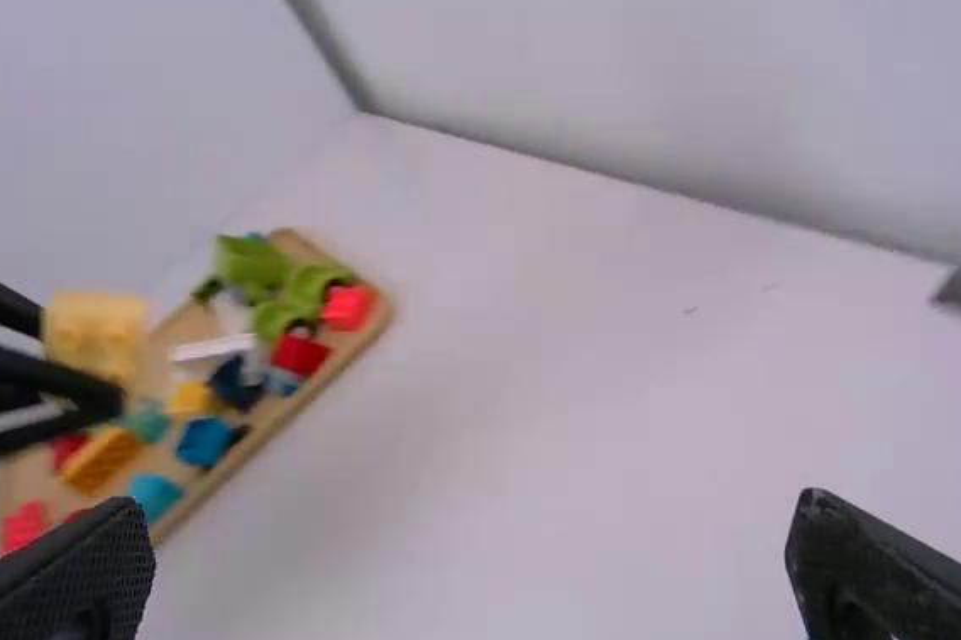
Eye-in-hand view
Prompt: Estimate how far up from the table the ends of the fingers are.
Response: 24.1 cm

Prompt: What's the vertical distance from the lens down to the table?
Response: 32.2 cm

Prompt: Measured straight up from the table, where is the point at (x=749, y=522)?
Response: 0.0 cm

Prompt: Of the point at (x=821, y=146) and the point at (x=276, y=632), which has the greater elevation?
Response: The point at (x=821, y=146)

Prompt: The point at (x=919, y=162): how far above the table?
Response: 4.8 cm

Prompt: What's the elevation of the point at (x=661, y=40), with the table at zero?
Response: 11.6 cm

